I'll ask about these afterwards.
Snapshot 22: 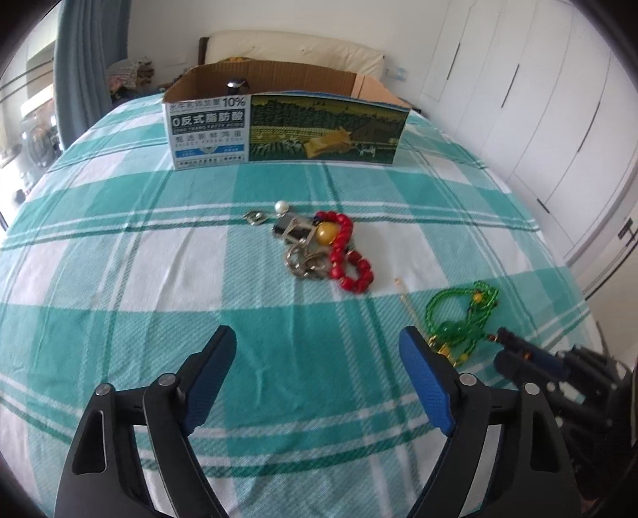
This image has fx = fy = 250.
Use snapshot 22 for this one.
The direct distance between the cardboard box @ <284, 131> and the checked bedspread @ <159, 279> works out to 19 cm.
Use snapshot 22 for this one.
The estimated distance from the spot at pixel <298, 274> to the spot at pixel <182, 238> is 10 cm.
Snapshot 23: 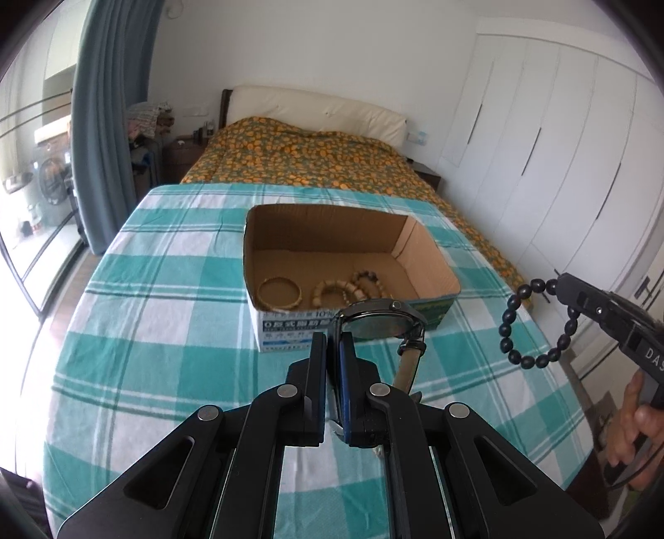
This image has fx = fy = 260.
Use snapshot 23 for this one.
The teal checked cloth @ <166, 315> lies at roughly 30 cm from the camera.
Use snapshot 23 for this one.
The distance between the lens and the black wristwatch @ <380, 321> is 13 cm.
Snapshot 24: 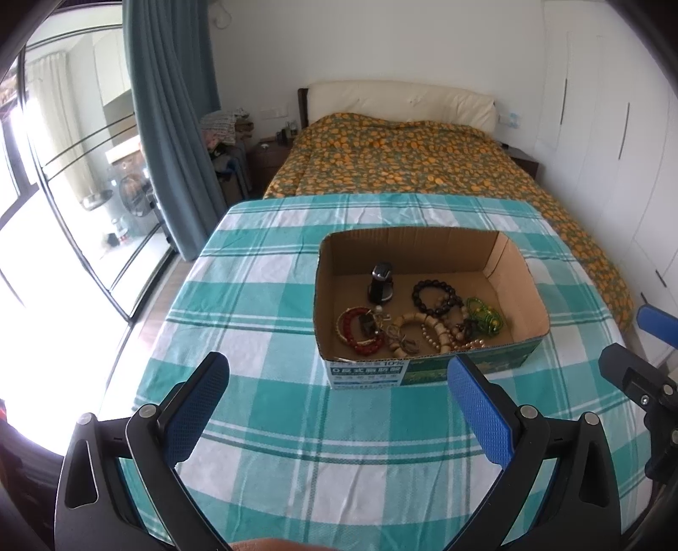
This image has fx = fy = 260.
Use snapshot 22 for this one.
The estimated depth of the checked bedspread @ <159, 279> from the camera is 15 cm.
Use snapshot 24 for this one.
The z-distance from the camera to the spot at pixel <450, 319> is 36 cm.
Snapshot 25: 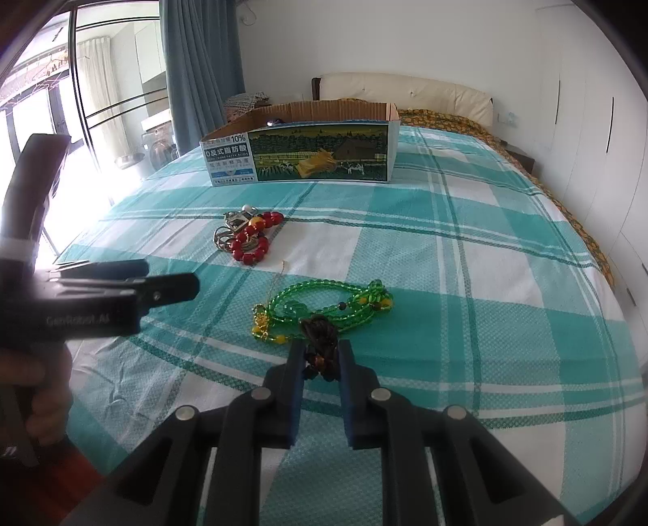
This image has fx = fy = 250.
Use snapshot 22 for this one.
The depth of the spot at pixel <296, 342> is 14 cm.
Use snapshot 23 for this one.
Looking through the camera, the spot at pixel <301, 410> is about 7 cm away.
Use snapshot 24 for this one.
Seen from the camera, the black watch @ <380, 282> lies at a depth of 35 cm.
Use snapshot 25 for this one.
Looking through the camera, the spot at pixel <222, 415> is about 7 cm away.
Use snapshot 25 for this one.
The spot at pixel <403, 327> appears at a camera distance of 15 cm.
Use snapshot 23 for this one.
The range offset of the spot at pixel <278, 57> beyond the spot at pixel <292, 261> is 116 cm.
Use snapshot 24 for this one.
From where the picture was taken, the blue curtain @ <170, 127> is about 115 cm away.
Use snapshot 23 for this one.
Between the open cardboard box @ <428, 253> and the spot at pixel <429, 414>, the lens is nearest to the spot at pixel <429, 414>.
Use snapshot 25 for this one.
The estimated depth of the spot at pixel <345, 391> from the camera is 8 cm.
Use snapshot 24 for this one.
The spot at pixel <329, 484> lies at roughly 22 cm from the camera.
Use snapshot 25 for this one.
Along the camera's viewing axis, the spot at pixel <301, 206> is 27 cm out.
